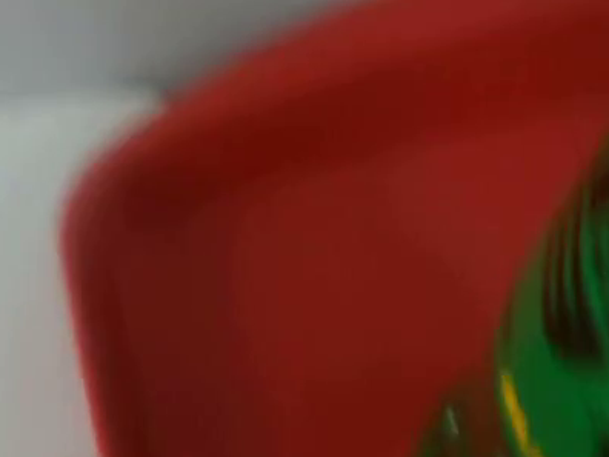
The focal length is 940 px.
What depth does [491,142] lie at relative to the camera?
0.236 metres

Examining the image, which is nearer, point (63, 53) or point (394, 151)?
point (63, 53)

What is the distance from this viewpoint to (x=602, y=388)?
0.080 m

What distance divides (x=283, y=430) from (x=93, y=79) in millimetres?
90

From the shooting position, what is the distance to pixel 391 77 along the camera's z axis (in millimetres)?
218

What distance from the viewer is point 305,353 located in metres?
0.209

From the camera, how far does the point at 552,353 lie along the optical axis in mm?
90

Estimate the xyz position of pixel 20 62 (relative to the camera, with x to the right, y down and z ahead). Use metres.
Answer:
(-0.062, -0.036, 0.205)

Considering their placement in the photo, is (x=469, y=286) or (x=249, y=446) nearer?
(x=249, y=446)

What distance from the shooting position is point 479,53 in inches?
8.67

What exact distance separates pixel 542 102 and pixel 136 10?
0.100 m

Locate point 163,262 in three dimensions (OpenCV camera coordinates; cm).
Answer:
(-3.2, 0.8, 21.1)

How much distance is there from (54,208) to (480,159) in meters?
0.104

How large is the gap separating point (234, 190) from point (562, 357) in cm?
14.0

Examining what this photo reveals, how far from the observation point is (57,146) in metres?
0.231

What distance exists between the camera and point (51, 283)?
0.705ft

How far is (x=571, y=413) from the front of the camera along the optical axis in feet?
0.289

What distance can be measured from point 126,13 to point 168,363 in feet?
0.245

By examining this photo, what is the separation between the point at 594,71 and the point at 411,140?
0.150ft

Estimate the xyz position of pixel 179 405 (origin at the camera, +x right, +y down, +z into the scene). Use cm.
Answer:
(-2.7, 3.8, 20.0)

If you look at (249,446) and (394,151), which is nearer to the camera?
(249,446)
